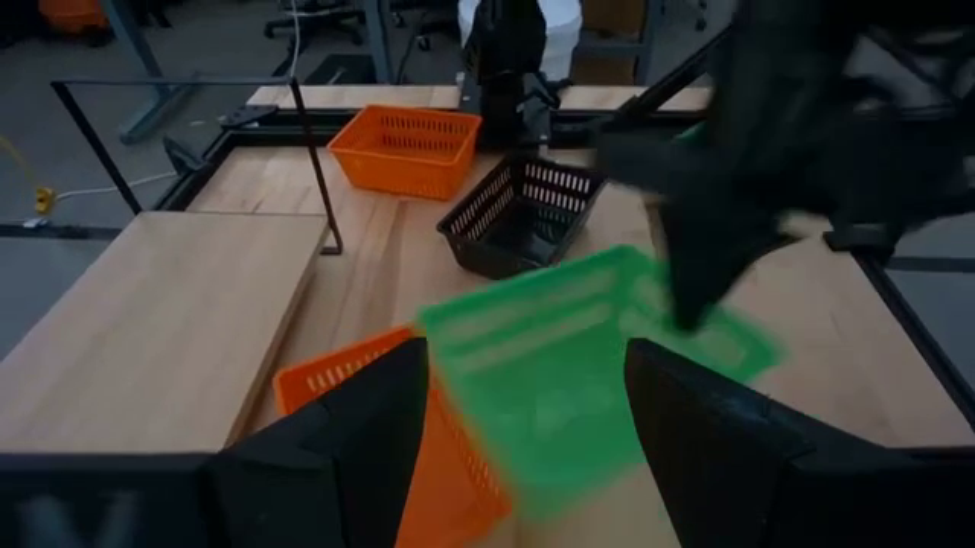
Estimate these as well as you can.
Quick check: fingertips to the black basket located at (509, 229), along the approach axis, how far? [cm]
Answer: 42.9 cm
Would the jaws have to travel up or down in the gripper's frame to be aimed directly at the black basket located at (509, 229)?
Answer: down
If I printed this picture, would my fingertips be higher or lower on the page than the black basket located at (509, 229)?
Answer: lower
